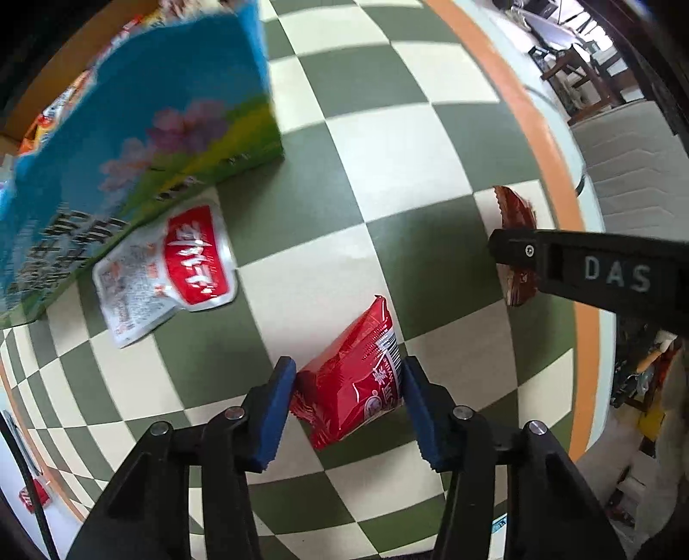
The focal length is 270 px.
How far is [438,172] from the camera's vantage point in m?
0.172

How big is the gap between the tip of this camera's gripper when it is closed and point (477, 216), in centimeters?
14.2

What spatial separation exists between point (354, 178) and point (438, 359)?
139 mm

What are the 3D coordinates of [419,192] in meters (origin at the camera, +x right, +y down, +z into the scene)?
(0.051, -0.071, 0.172)

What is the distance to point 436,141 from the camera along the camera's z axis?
17.1 cm

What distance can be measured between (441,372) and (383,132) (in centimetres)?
18.0

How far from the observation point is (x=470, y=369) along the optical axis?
0.595 feet

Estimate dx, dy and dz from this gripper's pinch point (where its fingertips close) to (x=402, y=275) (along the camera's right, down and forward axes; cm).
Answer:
(3.8, -4.6, 4.4)

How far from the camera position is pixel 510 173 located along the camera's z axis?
177mm

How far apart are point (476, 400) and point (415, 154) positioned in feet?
0.639

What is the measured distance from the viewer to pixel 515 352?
0.607ft

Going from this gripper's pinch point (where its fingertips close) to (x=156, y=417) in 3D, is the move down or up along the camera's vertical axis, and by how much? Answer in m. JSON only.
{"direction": "down", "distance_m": 0.069}

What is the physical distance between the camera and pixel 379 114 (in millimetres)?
166

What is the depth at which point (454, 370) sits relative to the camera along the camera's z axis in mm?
180

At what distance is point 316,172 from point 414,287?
0.332 ft

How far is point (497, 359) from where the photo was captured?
0.602 feet

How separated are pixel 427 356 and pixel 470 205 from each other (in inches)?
4.54

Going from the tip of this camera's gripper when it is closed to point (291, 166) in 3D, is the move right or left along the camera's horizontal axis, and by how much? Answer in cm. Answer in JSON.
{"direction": "left", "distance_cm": 3.7}

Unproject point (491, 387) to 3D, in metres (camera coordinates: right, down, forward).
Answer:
(0.118, 0.076, 0.184)

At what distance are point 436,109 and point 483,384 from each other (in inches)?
8.87

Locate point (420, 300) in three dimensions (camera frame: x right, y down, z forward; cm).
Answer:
(5.0, 0.5, 17.6)

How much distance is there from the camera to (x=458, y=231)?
0.176 m
